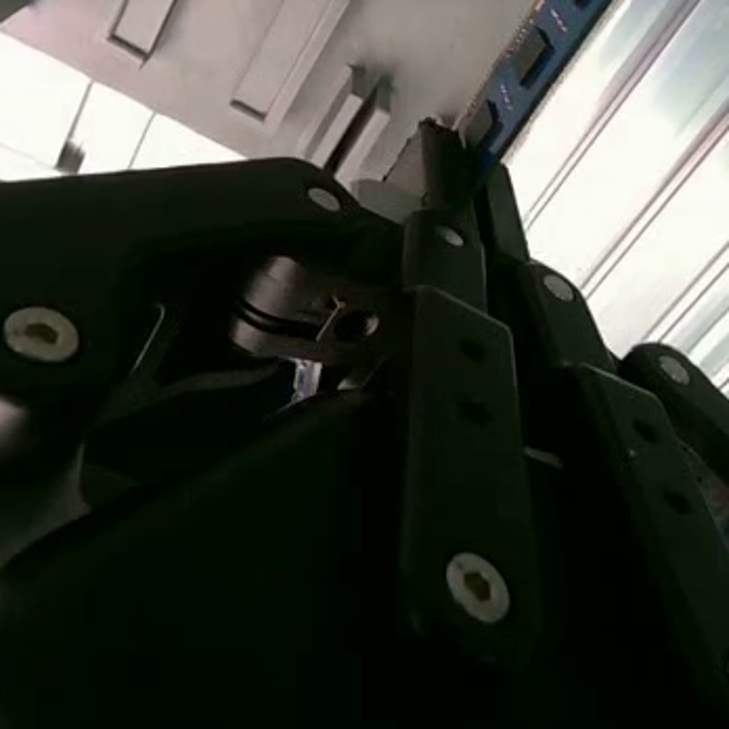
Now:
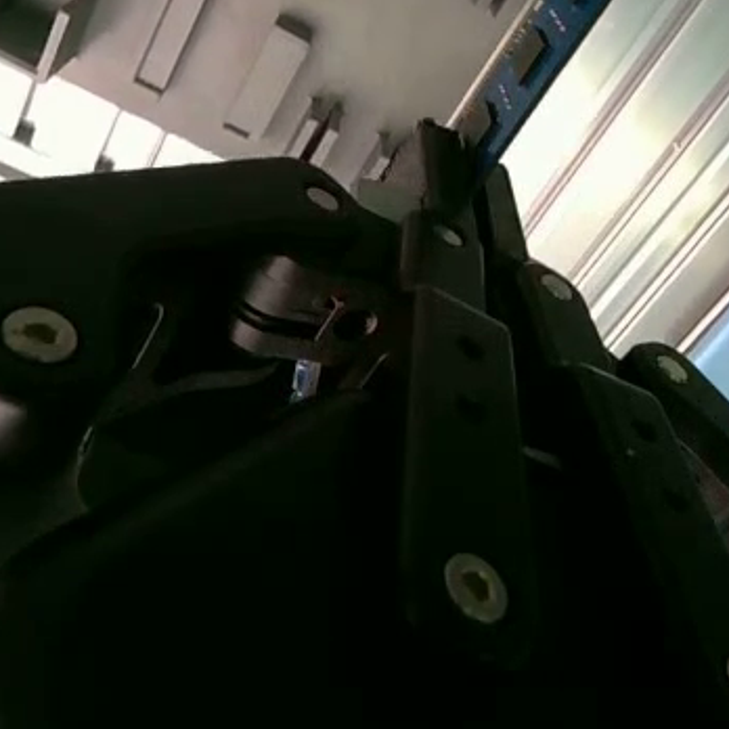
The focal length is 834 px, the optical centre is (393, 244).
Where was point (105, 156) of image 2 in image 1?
[73, 143]
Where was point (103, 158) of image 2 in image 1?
[70, 146]
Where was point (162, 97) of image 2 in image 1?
[147, 63]
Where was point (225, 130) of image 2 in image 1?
[233, 110]
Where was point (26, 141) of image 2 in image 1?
out of view
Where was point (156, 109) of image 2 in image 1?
[139, 80]
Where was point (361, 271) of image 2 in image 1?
on the gripper
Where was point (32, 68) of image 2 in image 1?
out of view
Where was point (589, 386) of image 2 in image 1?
on the gripper
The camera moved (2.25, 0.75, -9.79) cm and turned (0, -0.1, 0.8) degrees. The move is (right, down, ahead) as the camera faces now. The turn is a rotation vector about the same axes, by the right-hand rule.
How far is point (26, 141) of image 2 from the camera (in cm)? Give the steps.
In image 1: out of view, so can't triangulate
Estimated depth ≈ 40.0 cm
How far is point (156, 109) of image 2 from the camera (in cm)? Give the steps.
In image 1: (139, 80)
Lens distortion: small
Corrected for the turn = (139, 80) rotated by (0, 0.1, -0.8) degrees = (138, 84)
Shift in y = 84 − 109 = -25 px
Pixels from centre = 84 − 244 = -160 px
Depth = (focal length × move down − pixels from centre × move ahead) ÷ shift = (834 × 0.75 − (-160) × (-9.79)) ÷ (-25) = (625.5 − 1566.4) ÷ (-25) = -940.9 ÷ (-25) = 37.6 cm
